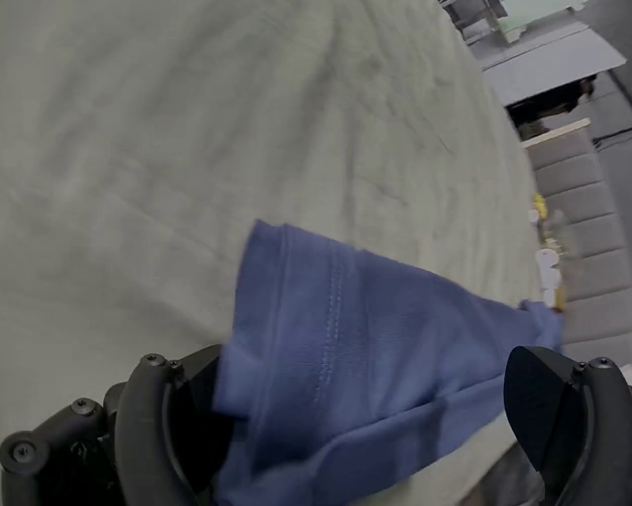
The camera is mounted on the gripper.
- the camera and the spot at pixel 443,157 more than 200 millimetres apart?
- Yep.
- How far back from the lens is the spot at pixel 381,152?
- 214 millimetres.
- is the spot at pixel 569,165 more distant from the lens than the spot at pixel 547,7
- Nope.
